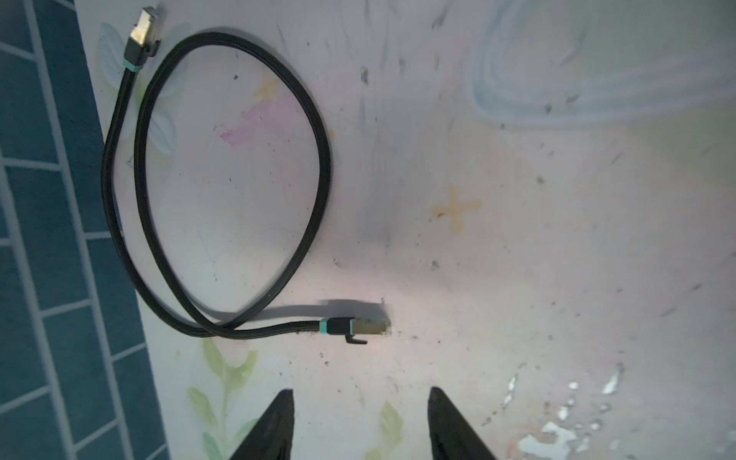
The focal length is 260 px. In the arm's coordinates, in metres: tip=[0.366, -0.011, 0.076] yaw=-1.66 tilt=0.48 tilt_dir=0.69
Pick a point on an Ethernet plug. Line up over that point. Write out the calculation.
Ethernet plug: at (364, 327)
Where the gripper would land: (394, 322)
Error right in the image: about -0.017 m
Error up in the image: about -0.002 m
Image right, in the arm's axes = (cos(yaw), sin(yaw)) = (cos(-1.66), sin(-1.66)) = (-0.089, -0.996)
Image up, in the arm's axes = (-sin(yaw), cos(yaw)) = (0.996, -0.089)
Move = error right * image right + error up * image up = -0.017 * (-0.089, -0.996) + (-0.002) * (0.996, -0.089) = (0.000, 0.017) m
Goal = tip + move = (0.366, -0.011) + (0.000, 0.017) = (0.366, 0.006) m
Distance to move = sqrt(0.000^2 + 0.017^2) = 0.017 m
Lined up before the move (within 0.02 m)? 0.017 < 0.02, so yes
